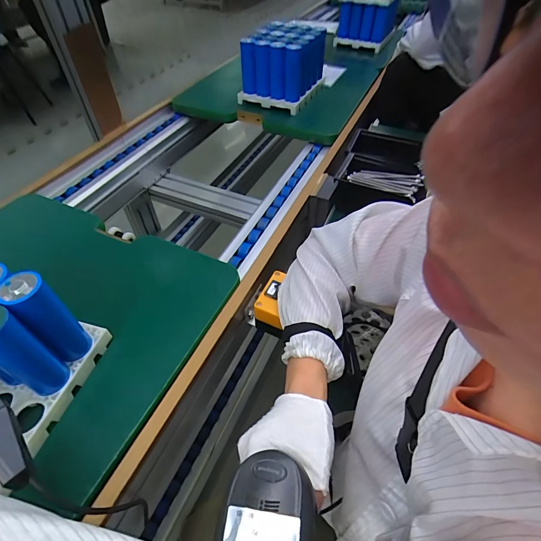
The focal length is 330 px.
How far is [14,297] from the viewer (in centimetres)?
32.3

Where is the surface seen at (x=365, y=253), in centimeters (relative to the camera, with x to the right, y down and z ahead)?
(11.8, -2.2, 41.3)

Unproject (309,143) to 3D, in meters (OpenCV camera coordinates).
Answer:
(0.099, -0.323, 0.839)

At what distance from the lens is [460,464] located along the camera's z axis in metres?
0.178

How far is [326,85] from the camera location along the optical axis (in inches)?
38.60

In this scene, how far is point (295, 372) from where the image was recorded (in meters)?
0.375

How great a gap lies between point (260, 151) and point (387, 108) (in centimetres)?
66.2

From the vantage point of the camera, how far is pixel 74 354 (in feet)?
1.361

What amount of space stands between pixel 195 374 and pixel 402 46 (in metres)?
0.984

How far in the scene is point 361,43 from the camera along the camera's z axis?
111.4 cm

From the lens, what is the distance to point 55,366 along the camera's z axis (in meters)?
0.376

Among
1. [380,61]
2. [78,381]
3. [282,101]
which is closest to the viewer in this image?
[78,381]

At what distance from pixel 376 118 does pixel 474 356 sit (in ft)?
2.866

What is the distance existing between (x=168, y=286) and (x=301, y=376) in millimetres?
307

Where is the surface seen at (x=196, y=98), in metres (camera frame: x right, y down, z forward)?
(-0.245, -0.570, 1.093)

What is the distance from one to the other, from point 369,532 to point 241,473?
0.693 feet

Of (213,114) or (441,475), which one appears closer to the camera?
(441,475)

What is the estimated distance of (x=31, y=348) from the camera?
33.9 cm

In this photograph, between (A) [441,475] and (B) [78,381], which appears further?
(B) [78,381]

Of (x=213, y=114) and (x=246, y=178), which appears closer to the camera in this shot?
(x=213, y=114)

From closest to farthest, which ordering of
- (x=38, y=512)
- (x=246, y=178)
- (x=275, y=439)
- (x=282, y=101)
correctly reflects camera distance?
(x=38, y=512) < (x=275, y=439) < (x=282, y=101) < (x=246, y=178)

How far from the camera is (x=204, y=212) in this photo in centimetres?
88.9

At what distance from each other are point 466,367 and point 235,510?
184 millimetres
